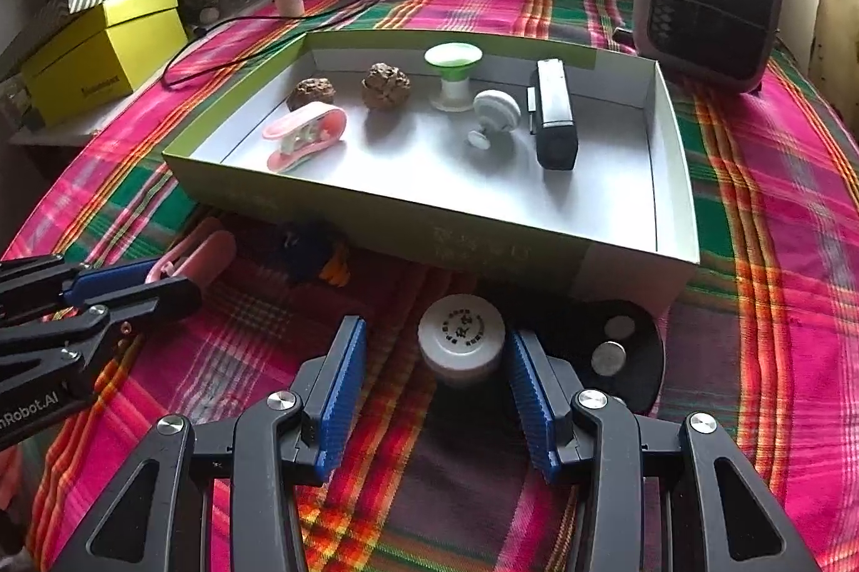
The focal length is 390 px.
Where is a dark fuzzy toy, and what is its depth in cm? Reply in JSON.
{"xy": [313, 252], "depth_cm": 13.9}
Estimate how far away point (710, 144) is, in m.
0.183
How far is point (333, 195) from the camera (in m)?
0.132
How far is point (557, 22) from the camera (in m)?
0.307
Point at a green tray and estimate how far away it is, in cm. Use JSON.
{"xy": [435, 230], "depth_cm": 12.6}
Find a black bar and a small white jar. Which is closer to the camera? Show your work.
Black bar: pixel (554, 114), depth ≈ 16.2 cm
Small white jar: pixel (462, 337), depth ≈ 10.4 cm
Depths: 10.4 < 16.2
Answer: small white jar
